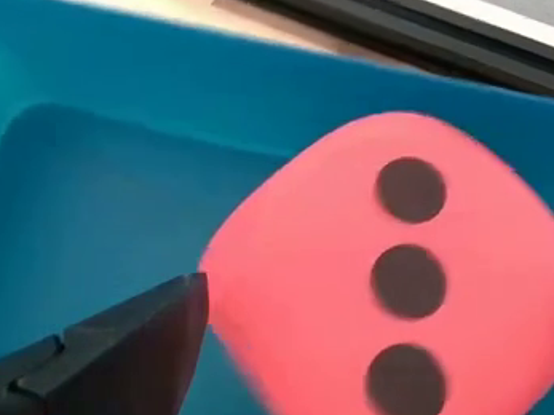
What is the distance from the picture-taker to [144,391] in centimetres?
8.5

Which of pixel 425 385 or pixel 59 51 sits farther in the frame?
pixel 59 51

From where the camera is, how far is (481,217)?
4.35 inches

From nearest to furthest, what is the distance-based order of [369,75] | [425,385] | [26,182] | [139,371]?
[139,371] → [425,385] → [369,75] → [26,182]

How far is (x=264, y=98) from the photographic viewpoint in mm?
185

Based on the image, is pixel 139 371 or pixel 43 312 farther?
pixel 43 312

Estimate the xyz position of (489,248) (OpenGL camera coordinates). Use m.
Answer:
(0.047, -0.009, -0.109)

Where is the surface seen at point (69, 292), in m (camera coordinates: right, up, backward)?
(-0.079, -0.033, -0.213)

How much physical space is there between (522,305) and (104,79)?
177mm

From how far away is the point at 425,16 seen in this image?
0.21 meters

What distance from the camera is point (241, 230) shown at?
4.72 inches

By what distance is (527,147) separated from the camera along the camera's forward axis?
15.1 centimetres

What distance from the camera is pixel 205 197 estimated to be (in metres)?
0.22

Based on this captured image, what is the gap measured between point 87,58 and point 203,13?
6.5cm

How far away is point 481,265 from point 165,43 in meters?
0.12

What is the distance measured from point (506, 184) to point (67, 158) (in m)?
0.18

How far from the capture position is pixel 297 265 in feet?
0.37

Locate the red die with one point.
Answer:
[396,291]
